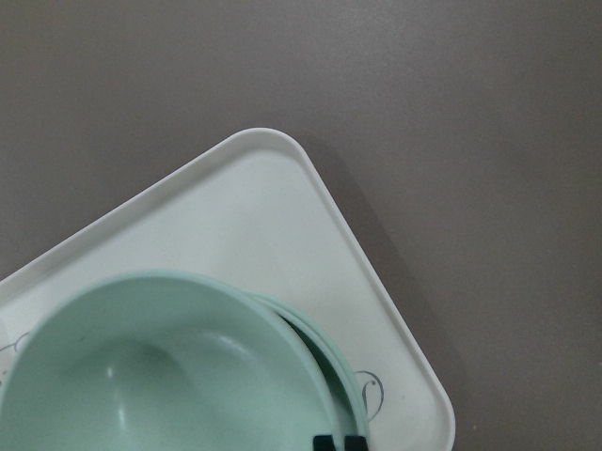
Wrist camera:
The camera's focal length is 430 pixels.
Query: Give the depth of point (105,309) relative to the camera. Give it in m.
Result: The camera is 0.207m from point (105,309).
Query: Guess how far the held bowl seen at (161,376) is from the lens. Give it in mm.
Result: 221mm, roughly.
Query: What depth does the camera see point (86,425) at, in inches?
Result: The camera is 8.2in from point (86,425).
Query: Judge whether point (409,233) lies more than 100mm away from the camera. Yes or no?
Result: yes
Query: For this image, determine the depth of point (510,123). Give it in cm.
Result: Depth: 24.8cm.
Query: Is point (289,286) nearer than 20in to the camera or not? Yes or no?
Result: yes
